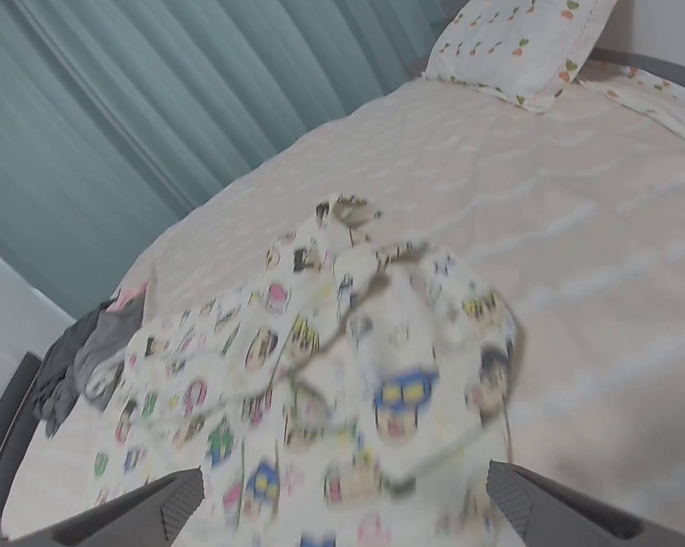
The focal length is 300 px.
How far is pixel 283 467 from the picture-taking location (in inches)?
8.24

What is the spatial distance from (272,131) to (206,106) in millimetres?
347

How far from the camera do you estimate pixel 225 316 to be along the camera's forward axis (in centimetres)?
44.2

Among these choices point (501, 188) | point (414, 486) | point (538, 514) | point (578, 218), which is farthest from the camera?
point (501, 188)

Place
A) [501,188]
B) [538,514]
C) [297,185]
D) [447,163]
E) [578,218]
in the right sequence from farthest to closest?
[297,185]
[447,163]
[501,188]
[578,218]
[538,514]

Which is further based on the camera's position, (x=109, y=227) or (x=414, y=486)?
(x=109, y=227)

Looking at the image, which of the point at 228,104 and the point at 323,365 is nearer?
the point at 323,365

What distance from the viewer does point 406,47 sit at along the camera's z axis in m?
1.287

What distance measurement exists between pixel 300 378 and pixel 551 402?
0.688 feet

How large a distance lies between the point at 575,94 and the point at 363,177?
1.384 feet

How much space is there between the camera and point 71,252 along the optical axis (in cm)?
166.5

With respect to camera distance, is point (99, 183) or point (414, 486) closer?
point (414, 486)

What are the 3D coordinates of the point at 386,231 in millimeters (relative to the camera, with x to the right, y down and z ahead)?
(55, -53, 386)

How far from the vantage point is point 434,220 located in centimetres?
35.5

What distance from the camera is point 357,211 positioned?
44.5 cm

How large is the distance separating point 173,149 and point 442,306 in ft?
5.480

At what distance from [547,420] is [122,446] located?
19.96 inches

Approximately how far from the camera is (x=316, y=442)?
210 mm

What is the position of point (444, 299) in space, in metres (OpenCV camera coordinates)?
(0.092, 0.022, 0.265)

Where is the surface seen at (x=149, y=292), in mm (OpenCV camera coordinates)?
(-551, 41, 781)

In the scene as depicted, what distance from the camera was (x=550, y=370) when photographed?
172 mm

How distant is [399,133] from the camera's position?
25.71 inches

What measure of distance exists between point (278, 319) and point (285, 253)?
104 mm
